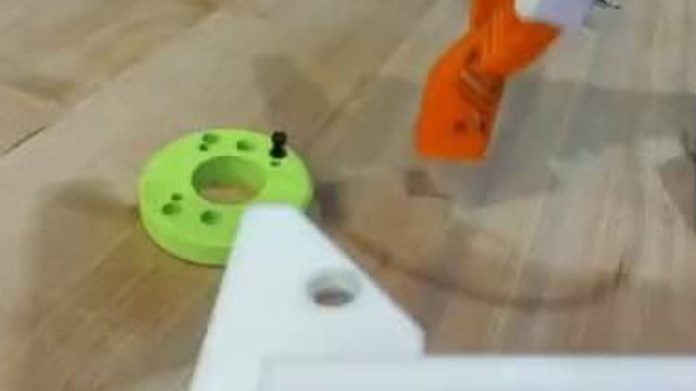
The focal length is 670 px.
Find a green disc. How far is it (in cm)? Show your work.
Position in the image: (213, 173)
Edge pixels: (149, 234), (269, 155)
Size in the image = √((269 - 149)² + (234 - 155)²) = 144 px
Actual size ≈ 7.4 cm
Depth = focal length · actual size / size in the image = 670 · 7.4 / 144 = 34.4 cm
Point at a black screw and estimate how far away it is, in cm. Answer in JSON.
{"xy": [278, 134], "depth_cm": 37.4}
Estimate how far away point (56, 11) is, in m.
0.47
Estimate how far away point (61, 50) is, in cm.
43.9
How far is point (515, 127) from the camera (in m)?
0.48
